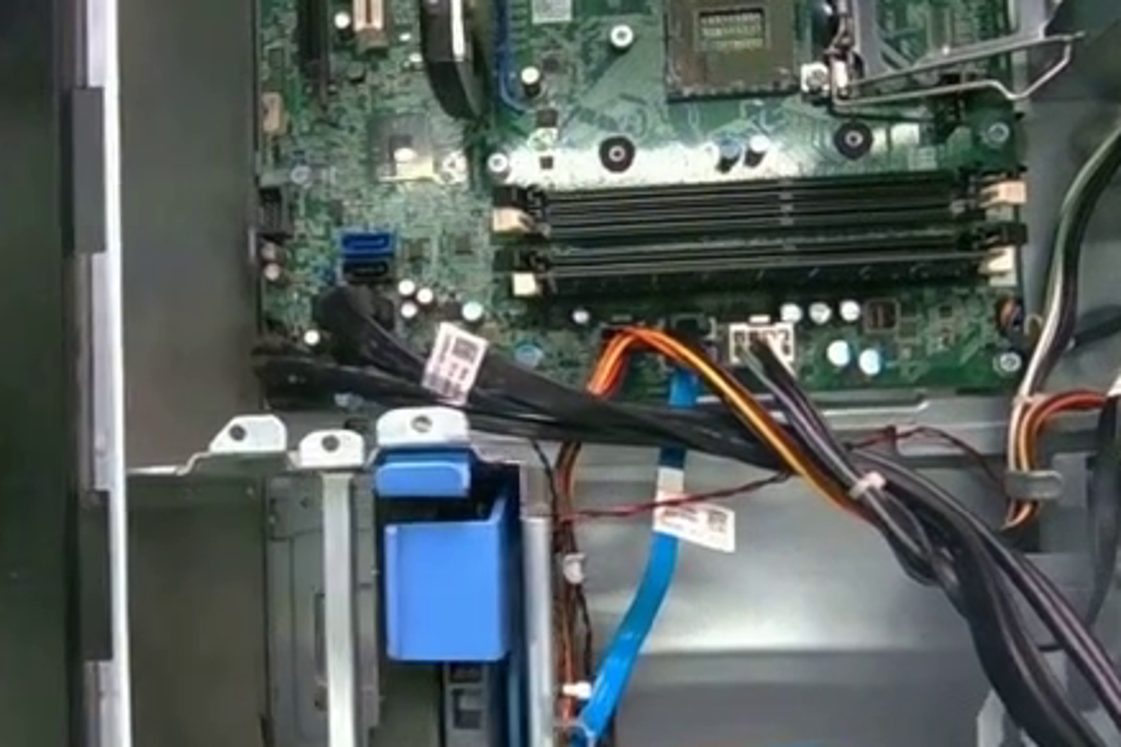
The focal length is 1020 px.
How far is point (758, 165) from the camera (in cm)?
32.6
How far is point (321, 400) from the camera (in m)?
0.336
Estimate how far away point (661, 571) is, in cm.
27.4
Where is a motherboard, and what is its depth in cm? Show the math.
Position in the image: (600, 72)
Edges: (262, 103), (1017, 103)
Size in pixels = 1017 - 262 = 755 px
Actual size ≈ 24.4 cm
Distance = focal length × actual size / size in pixels = 1020 × 24.4 / 755 = 33.0 cm
